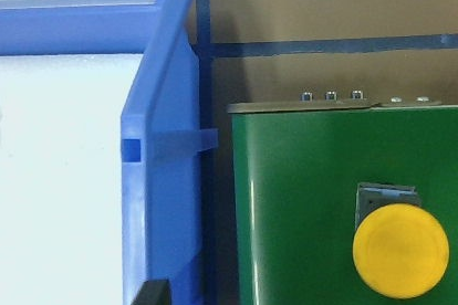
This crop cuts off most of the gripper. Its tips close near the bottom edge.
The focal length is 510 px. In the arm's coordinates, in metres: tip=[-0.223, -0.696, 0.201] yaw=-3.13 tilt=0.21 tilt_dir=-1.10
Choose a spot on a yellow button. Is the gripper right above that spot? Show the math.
Yellow button: at (399, 245)
Where the gripper would land: (330, 226)
Error right in the image ≈ 0.035 m
Error up in the image ≈ -0.007 m
Image right, in the arm's axes = (cos(yaw), sin(yaw)) = (cos(-3.13), sin(-3.13)) = (-1.000, -0.012)
Image up, in the arm's axes = (-sin(yaw), cos(yaw)) = (0.012, -1.000)
Move = error right × image right + error up × image up = 0.035 × (-1.000, -0.012) + (-0.007) × (0.012, -1.000) = (-0.035, 0.007) m
Goal = tip + move = (-0.223, -0.696) + (-0.035, 0.007) = (-0.258, -0.689) m
Distance to move = √((-0.035)² + 0.007²) = 0.036 m
Lined up (within 0.02 m)? 0.036 ≥ 0.02, so no
